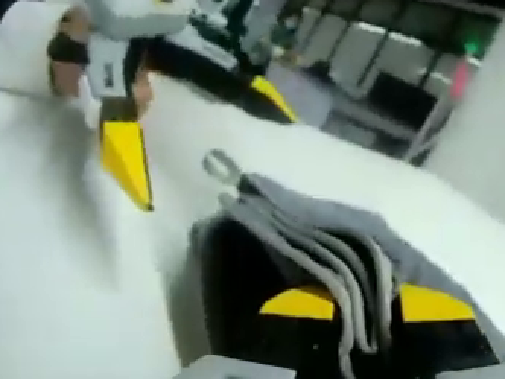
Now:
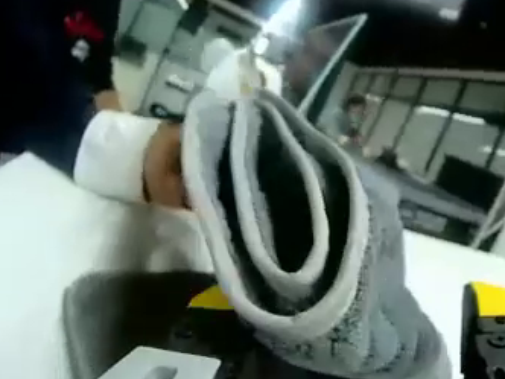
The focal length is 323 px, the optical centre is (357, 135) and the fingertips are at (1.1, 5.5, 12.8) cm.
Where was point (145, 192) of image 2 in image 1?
[52, 81]
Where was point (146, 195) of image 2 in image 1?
[53, 85]
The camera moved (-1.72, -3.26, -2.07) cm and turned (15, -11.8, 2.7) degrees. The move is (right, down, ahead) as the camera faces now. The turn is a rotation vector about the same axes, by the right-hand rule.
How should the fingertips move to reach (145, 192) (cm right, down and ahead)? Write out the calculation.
In image 1: (52, 81)
Lens distortion: too large to triangulate
Depth: about 25.8 cm
Right of the camera: about -20.3 cm
Down from the camera: about 5.5 cm
From the fingertips = (right, down, depth) - fingertips = (-20.3, 5.5, 25.8) - (1.1, 5.5, 12.8) = (-21.4, 0.0, 13.0) cm
If I closed now, would that point be between the fingertips? no
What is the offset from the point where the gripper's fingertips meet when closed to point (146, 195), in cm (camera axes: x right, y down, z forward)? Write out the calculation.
In image 1: (53, 85)
Lens distortion: too large to triangulate
Depth: about 25.9 cm
Right of the camera: about -20.3 cm
Down from the camera: about 5.8 cm
From the fingertips = (right, down, depth) - fingertips = (-20.3, 5.8, 25.9) - (1.1, 5.5, 12.8) = (-21.4, 0.3, 13.1) cm
If I closed now, would that point be between the fingertips? no
